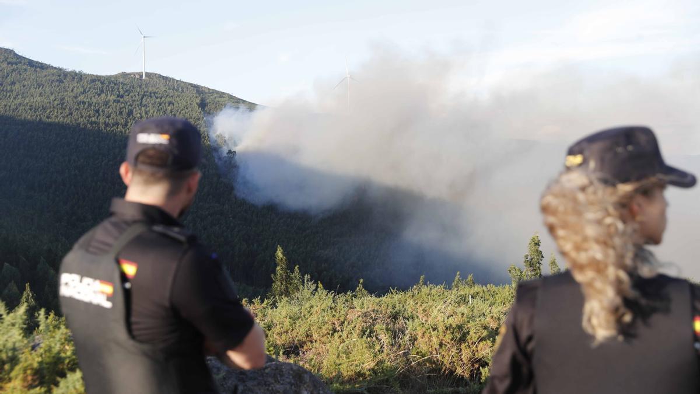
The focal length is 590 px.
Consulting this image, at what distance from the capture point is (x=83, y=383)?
3.02 meters

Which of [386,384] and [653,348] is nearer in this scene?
[653,348]

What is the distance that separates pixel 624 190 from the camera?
2.09 meters

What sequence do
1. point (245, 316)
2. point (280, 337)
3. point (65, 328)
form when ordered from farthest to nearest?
point (280, 337)
point (65, 328)
point (245, 316)

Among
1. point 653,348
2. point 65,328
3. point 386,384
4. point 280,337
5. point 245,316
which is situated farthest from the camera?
point 280,337

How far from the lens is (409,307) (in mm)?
10602

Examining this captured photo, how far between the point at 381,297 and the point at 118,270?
1157 cm

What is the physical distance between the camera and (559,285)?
2213 millimetres

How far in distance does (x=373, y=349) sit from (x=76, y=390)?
15.2 ft

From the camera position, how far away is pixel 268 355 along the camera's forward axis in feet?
16.8

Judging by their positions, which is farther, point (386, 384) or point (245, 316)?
point (386, 384)

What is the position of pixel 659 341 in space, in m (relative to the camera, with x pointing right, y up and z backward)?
(1.07, -0.50, -2.05)

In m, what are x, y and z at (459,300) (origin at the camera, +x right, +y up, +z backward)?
(2.27, -2.15, -12.30)

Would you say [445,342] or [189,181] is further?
[445,342]

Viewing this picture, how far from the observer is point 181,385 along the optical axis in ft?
7.89

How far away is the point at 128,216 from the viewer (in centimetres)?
248

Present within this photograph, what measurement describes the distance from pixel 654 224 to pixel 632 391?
60 centimetres

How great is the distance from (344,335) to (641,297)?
6160 mm

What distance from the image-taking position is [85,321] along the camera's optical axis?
249 cm

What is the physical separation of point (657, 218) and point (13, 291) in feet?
134

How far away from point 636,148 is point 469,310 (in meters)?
7.68

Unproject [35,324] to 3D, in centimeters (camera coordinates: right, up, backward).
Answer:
(-730, -295, -1374)

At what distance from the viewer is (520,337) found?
227 centimetres
